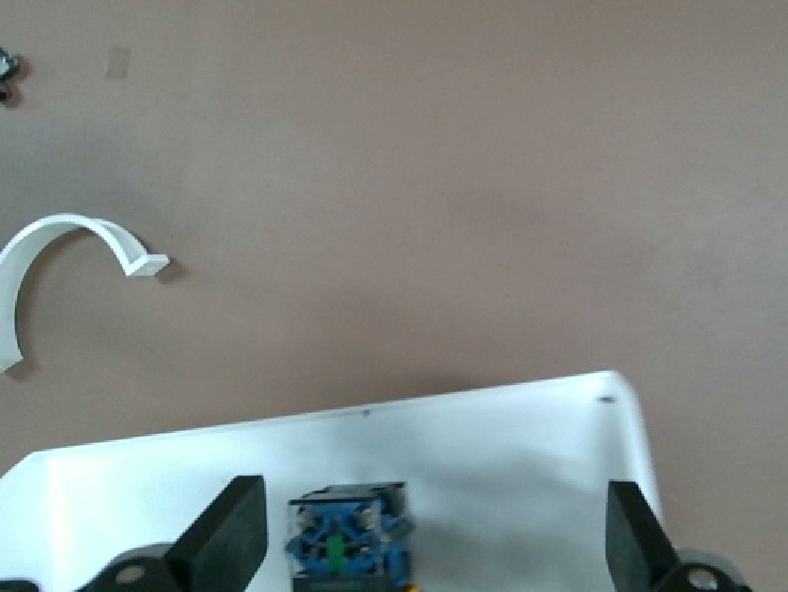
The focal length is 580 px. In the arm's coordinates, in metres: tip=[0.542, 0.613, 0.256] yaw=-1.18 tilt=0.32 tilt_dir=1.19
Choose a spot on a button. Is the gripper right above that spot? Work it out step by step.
Button: pixel (350, 549)
Spot straight below the gripper: (482, 455)
Gap right in the picture ≈ -0.039 m
Gap up in the picture ≈ -0.026 m
Picture right, in the arm's axes = (cos(yaw), sin(yaw)) = (cos(-1.18), sin(-1.18)) = (0.381, -0.925)
Picture up, in the arm's axes = (-sin(yaw), cos(yaw)) = (0.925, 0.381)
Move = gap right × picture right + gap up × picture up = -0.039 × (0.381, -0.925) + (-0.026) × (0.925, 0.381) = (-0.039, 0.026) m
Goal = tip + move = (0.542, 0.613) + (-0.039, 0.026) = (0.503, 0.639) m
Distance to move = √((-0.039)² + 0.026²) = 0.047 m
Lined up (within 0.02 m)? 0.047 ≥ 0.02, so no
